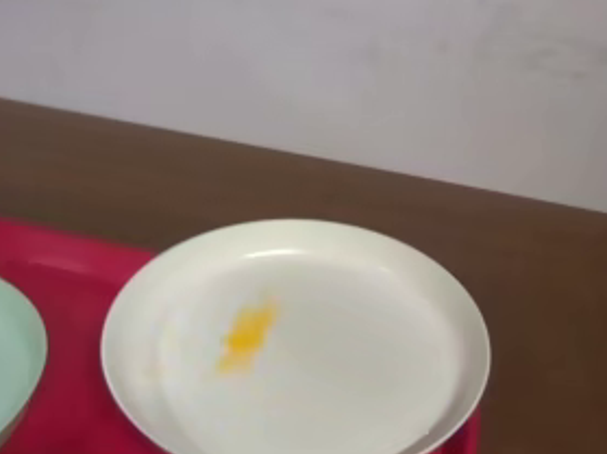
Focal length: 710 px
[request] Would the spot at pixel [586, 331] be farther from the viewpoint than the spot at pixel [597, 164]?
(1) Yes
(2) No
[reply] 2
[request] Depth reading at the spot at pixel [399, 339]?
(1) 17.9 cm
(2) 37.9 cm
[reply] 2
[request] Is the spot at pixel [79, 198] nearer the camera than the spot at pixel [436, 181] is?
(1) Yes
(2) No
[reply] 1
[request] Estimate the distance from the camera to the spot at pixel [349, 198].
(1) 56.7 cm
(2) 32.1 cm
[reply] 1
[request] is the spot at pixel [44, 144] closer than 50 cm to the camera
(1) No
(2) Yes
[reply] 1
